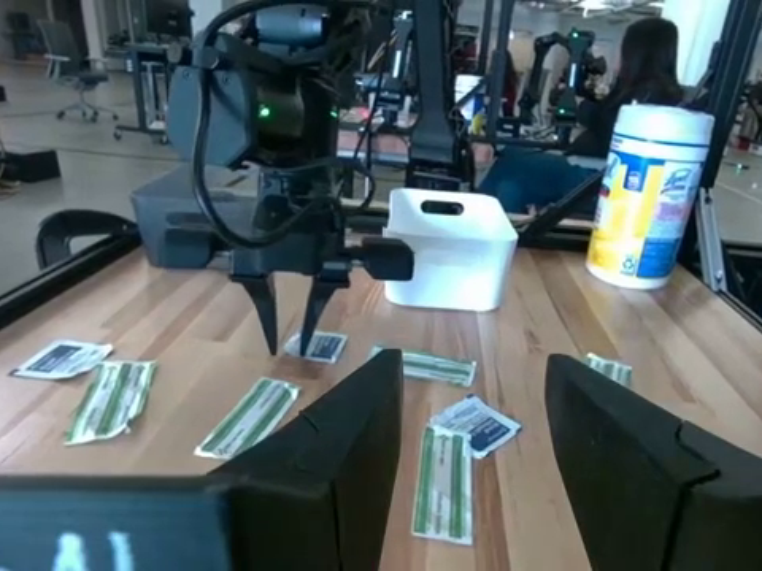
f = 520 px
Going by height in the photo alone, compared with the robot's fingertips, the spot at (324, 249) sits higher.
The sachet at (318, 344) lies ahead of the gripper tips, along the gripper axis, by 32 centimetres.
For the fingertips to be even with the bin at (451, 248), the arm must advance 40 centimetres.
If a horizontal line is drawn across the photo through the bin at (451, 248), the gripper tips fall below it.
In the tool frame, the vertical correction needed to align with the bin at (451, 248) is 8 centimetres down.
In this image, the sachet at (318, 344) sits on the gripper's left.
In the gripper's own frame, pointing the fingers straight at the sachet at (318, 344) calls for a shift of 12 centimetres to the left and 15 centimetres down.
